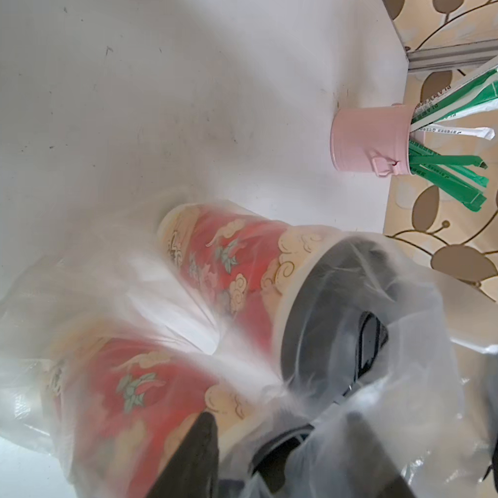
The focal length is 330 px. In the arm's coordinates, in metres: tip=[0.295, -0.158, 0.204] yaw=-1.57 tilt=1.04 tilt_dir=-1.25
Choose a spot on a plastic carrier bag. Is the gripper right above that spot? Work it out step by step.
Plastic carrier bag: at (103, 379)
Spot straight below the gripper: (14, 302)
Gap right in the image ≈ 0.006 m
Gap up in the image ≈ -0.024 m
Image right, in the arm's axes = (cos(yaw), sin(yaw)) = (cos(-1.57), sin(-1.57)) = (0.001, -1.000)
Image up, in the arm's axes = (-sin(yaw), cos(yaw)) = (1.000, 0.001)
Move = gap right · image right + gap up · image up = 0.006 · (0.001, -1.000) + (-0.024) · (1.000, 0.001) = (-0.024, -0.006) m
Target = tip + move = (0.295, -0.158) + (-0.024, -0.006) = (0.271, -0.164) m
Distance to move = √((-0.024)² + (-0.006)²) = 0.025 m
Lined up (within 0.02 m)? 0.025 ≥ 0.02, so no
